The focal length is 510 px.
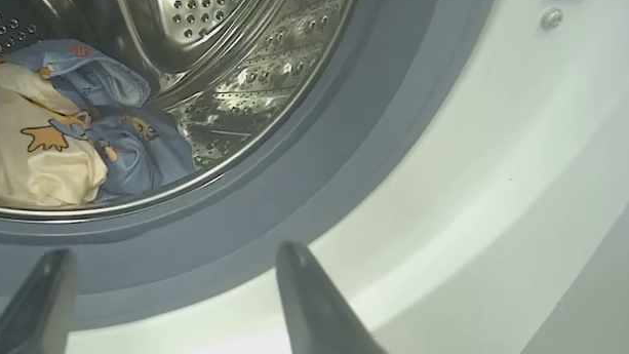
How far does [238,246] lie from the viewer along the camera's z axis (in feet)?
0.802

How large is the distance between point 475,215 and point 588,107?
7.0cm

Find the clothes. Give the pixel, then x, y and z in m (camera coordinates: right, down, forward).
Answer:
(38, 141), at (-0.181, -0.023, 0.303)

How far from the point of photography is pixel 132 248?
25.1 centimetres

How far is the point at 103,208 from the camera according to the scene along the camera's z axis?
0.933 feet

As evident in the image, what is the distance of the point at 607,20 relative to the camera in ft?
0.733

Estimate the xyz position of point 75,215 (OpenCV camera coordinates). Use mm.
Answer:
(-139, 24, 275)

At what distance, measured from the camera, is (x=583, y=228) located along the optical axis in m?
0.315

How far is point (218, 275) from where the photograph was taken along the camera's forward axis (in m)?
0.252

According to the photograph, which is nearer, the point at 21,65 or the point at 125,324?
the point at 125,324

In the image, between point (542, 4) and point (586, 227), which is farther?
point (586, 227)

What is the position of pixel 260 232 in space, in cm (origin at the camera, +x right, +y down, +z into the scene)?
(-2.6, 2.7, 24.3)

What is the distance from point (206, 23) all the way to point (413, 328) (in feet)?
1.070

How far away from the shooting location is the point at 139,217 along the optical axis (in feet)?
0.882

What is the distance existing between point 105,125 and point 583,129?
281mm

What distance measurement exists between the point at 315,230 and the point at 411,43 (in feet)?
0.329

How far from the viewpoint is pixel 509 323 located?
14.82 inches
